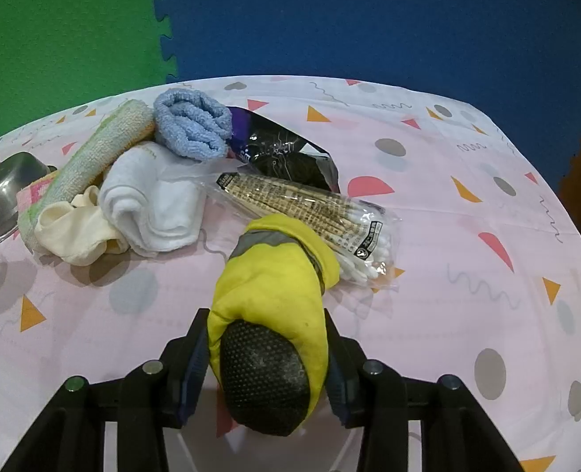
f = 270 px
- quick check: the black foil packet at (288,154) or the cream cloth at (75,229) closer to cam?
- The cream cloth
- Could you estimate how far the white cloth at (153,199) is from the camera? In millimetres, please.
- 132 mm
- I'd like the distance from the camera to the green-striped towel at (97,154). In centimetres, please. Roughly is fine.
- 13 cm
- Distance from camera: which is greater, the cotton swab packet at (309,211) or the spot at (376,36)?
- The spot at (376,36)
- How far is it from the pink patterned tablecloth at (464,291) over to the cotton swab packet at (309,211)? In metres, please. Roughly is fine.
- 0.11 m
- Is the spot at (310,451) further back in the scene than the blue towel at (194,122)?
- No
